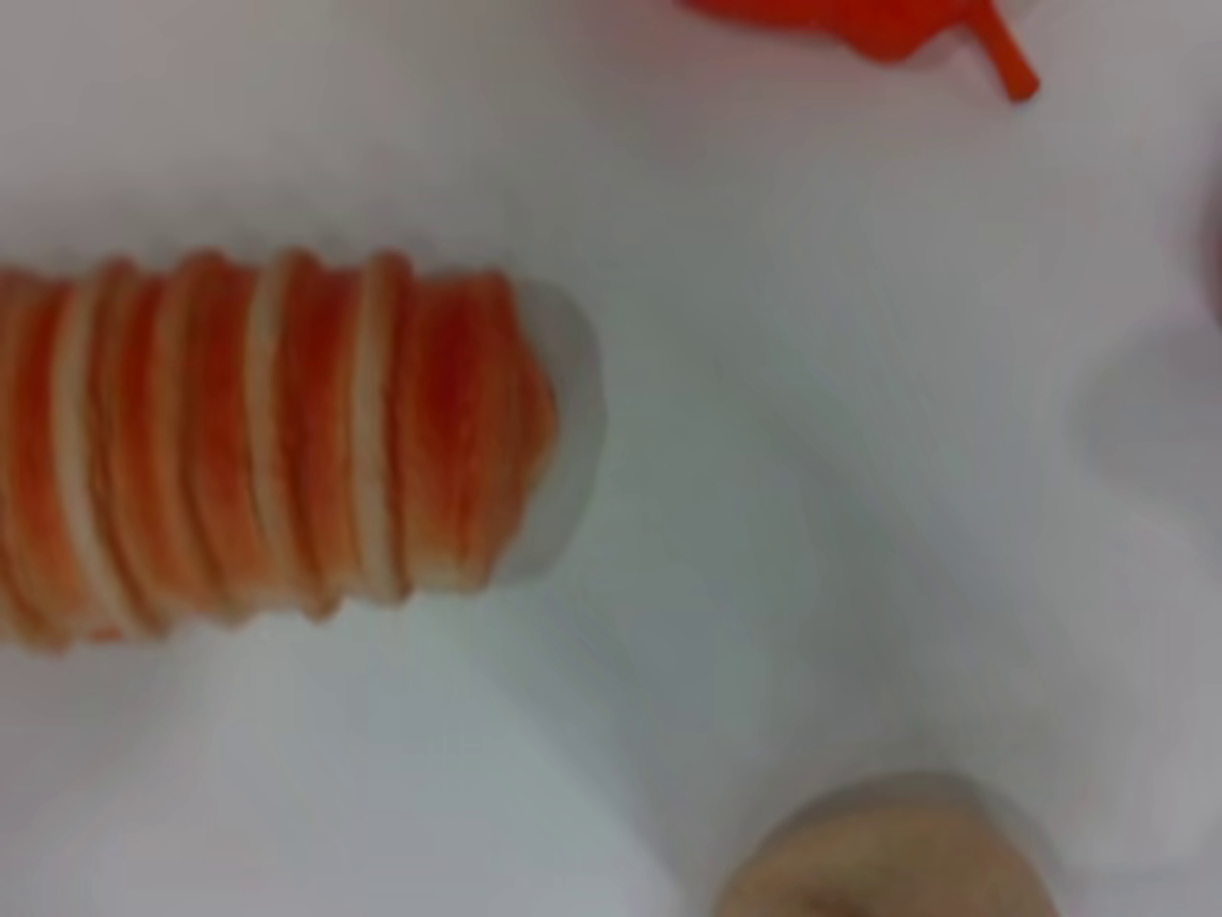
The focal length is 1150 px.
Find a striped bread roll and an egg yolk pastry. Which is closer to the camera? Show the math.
Striped bread roll: pixel (270, 449), depth ≈ 17.4 cm
Egg yolk pastry: pixel (888, 856), depth ≈ 19.6 cm
Comparison: 17.4 < 19.6
Closer to the camera: striped bread roll
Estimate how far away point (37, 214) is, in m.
0.214
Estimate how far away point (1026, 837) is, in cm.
20.4
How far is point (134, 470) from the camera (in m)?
0.175
